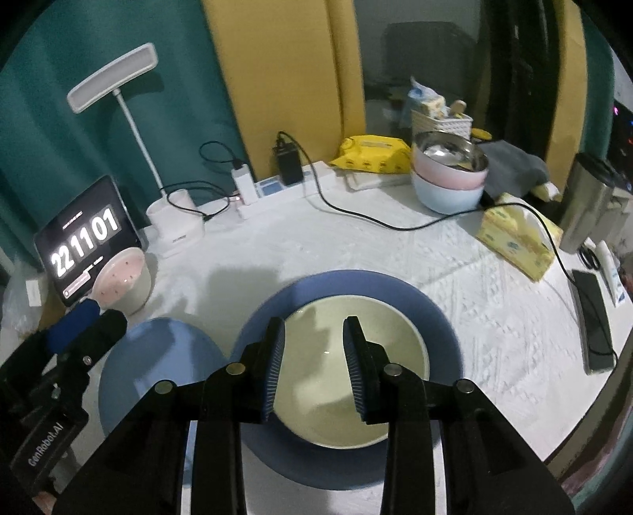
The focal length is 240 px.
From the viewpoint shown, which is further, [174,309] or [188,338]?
[174,309]

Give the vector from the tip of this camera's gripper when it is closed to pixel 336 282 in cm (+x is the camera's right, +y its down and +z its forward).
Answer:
(1.8, -1.7, 7.1)

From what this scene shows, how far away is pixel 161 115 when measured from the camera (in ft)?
0.993

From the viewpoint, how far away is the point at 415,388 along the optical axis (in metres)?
0.066

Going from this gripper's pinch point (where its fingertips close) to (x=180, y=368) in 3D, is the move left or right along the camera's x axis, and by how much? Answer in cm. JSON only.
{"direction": "left", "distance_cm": 15.6}

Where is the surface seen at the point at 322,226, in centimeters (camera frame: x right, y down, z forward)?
(1.4, -4.9, 36.9)

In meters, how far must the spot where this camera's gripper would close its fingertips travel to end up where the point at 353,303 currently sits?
0.070

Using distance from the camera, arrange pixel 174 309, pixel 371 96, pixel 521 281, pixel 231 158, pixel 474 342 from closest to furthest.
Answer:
pixel 474 342 < pixel 521 281 < pixel 174 309 < pixel 231 158 < pixel 371 96

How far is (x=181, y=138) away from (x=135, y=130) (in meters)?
0.093

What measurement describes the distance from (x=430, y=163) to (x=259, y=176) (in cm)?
31.6

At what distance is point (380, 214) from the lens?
0.364 m

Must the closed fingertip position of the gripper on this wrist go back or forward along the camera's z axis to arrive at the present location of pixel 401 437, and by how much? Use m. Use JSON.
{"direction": "back", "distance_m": 0.083}

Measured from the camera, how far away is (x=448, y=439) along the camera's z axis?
0.049 meters

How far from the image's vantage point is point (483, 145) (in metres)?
0.361

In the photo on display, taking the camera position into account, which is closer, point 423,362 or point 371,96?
point 423,362

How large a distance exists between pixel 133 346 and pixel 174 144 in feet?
1.112

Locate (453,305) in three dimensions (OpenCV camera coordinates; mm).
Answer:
(161, 53, 242)

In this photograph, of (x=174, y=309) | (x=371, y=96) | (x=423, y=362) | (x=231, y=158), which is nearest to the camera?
(x=423, y=362)

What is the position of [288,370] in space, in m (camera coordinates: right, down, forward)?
(-0.020, 0.091, 0.183)

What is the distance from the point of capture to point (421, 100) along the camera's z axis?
0.346m

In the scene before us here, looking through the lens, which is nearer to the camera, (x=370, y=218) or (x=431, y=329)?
(x=431, y=329)

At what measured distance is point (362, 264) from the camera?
30.7cm

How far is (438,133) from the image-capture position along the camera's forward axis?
0.304m

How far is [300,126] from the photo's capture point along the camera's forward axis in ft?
1.285

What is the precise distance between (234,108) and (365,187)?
0.268 meters

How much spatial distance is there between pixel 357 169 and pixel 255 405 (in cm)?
41.3

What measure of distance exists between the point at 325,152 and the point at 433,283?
0.323 m
